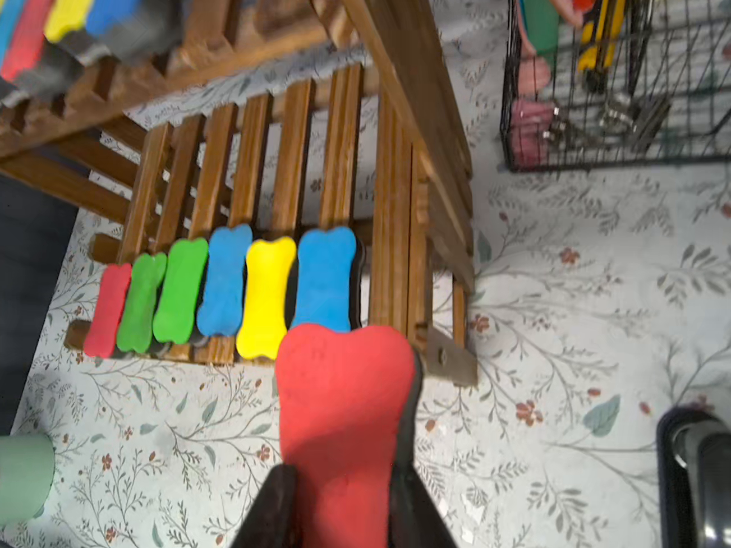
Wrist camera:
Prompt: Between the spot at (704,122) and the spot at (113,241), what's the distance, in cm? Tell me briefly.
Response: Around 52.0 centimeters, point to point.

Prompt: From this vantage point, how far off is the spot at (113,241), in cm? Tell me briefly.
Response: Depth: 33.4 centimeters.

Prompt: How far does the camera sit from the spot at (619,422), in cm? Tell me briefly.
Response: Depth: 29.4 centimeters.

